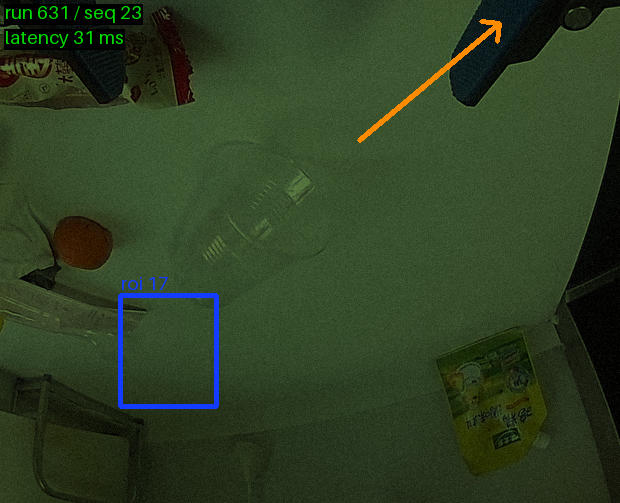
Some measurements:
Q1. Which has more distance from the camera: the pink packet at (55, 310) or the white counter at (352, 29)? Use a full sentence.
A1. Comparing the white counter at (352, 29) with the pink packet at (55, 310), the object at greater depth is the pink packet.

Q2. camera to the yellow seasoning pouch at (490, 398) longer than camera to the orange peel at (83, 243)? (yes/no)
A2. yes

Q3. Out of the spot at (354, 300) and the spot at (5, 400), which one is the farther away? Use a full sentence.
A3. From the camera's viewpoint, the farther of the spot at (354, 300) and the spot at (5, 400) is the spot at (5, 400).

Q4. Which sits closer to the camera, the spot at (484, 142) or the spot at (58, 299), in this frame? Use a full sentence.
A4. Depth-wise, of the spot at (484, 142) and the spot at (58, 299), the nearer is the spot at (484, 142).

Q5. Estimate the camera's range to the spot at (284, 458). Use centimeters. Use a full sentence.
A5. The spot at (284, 458) is at a depth of 53 cm.

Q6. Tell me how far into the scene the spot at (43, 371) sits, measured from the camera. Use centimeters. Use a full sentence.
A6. The spot at (43, 371) has a depth from the camera of 44 cm.

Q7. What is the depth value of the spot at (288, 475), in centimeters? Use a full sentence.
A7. The camera depth at the spot at (288, 475) is 51 cm.

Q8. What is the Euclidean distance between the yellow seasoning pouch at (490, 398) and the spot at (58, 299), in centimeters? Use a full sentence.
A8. In the real scene, the yellow seasoning pouch at (490, 398) and the spot at (58, 299) are separated by 50 cm, point to point.

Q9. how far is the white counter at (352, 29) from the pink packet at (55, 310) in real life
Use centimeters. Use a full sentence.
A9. In the real scene, the pink packet at (55, 310) and the white counter at (352, 29) are separated by 31 cm, point to point.

